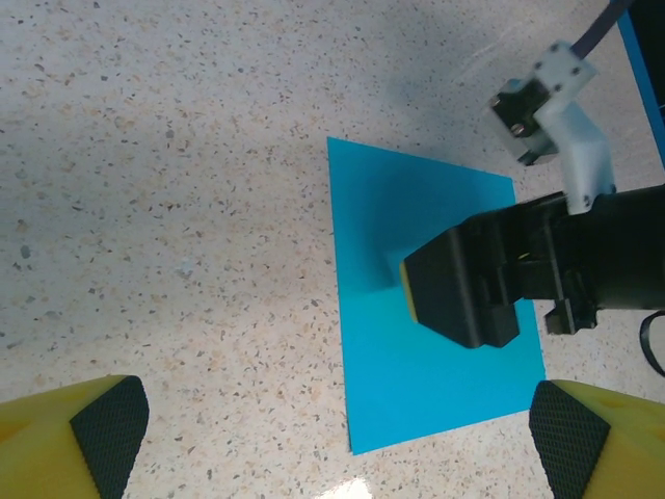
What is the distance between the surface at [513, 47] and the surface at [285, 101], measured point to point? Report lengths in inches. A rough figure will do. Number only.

12

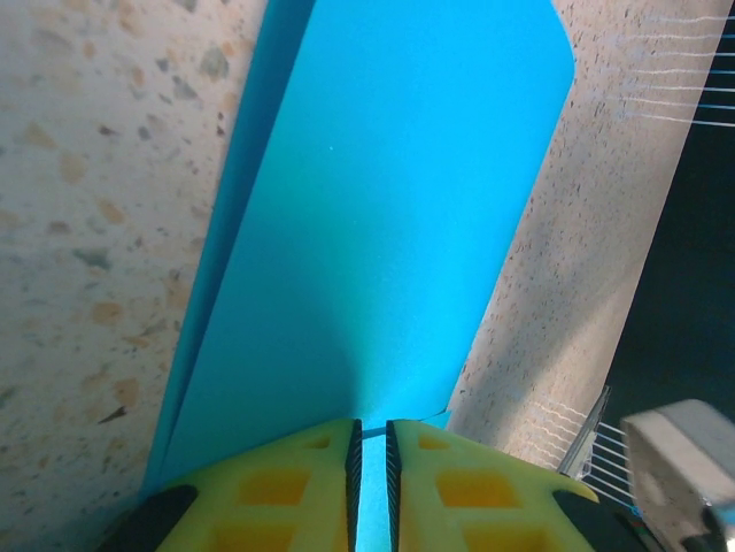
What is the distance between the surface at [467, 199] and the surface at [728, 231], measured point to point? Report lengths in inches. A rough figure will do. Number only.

23

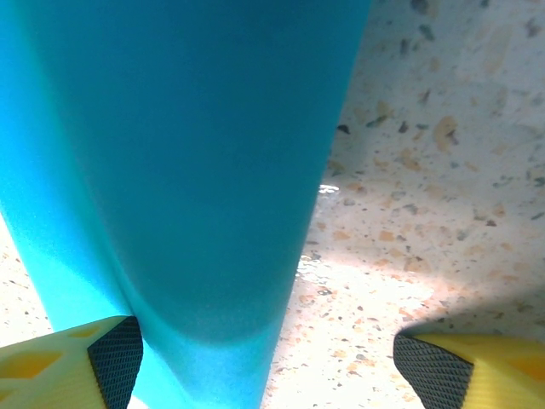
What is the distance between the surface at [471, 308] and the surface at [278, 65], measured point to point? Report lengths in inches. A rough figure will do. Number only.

3

